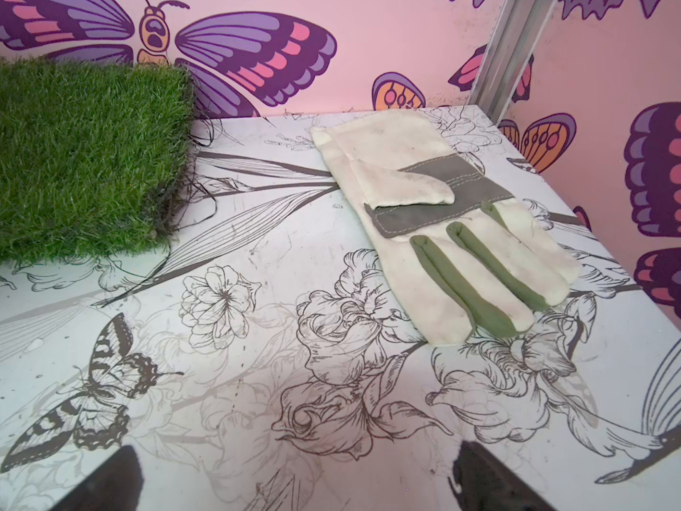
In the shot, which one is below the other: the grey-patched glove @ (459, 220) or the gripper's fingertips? the gripper's fingertips
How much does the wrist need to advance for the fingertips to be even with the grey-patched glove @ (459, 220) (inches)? 7.2
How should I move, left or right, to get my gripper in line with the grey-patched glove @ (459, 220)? right
